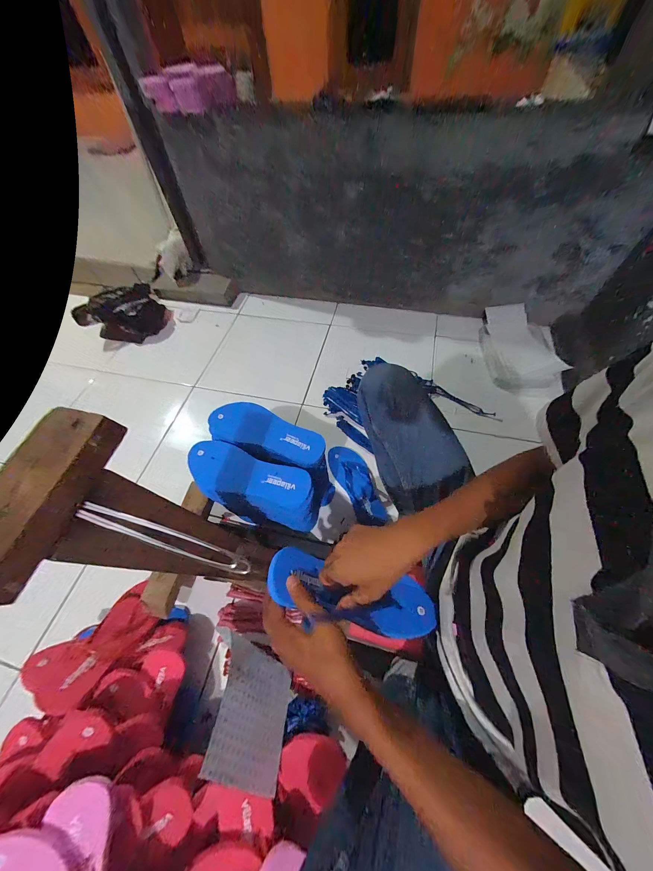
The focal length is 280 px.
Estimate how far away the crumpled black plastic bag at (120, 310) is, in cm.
109.2
